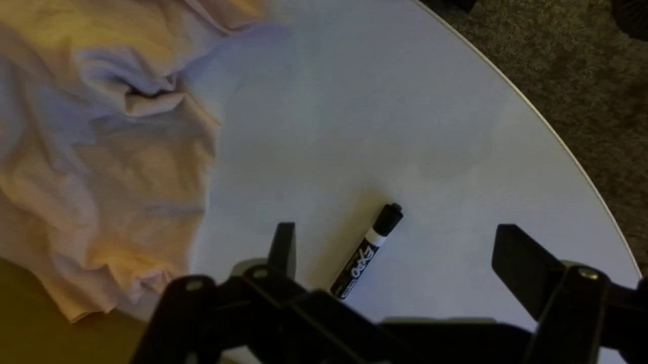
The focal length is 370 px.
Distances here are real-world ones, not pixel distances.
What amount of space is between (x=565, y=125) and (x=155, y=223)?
3.289 feet

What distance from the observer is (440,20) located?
10.65 inches

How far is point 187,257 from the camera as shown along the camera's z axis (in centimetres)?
35.7

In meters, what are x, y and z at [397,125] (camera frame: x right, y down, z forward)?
(0.057, -0.048, 0.300)

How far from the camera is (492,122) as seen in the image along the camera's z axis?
0.944 feet

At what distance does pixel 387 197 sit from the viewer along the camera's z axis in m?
0.32

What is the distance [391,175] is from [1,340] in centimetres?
40.7

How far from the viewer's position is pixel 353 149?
0.31 m

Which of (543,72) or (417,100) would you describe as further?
(543,72)

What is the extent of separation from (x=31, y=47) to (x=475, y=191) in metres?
0.35

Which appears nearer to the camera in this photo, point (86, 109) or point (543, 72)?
point (86, 109)

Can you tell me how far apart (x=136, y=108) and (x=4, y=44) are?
4.06 inches

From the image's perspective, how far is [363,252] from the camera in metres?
0.32

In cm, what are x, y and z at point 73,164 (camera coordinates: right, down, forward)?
(-23.1, -1.8, 34.0)

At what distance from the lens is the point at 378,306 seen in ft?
1.17

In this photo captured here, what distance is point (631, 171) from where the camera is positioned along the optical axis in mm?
971

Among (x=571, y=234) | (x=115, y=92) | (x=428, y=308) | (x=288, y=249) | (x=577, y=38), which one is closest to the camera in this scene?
(x=288, y=249)

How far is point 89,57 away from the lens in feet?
0.82

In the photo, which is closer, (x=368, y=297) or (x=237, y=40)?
(x=237, y=40)

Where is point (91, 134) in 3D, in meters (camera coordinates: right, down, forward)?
(-0.209, -0.045, 0.330)

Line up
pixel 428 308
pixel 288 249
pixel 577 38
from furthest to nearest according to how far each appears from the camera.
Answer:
1. pixel 577 38
2. pixel 428 308
3. pixel 288 249

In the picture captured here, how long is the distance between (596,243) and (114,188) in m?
0.42

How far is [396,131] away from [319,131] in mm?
63
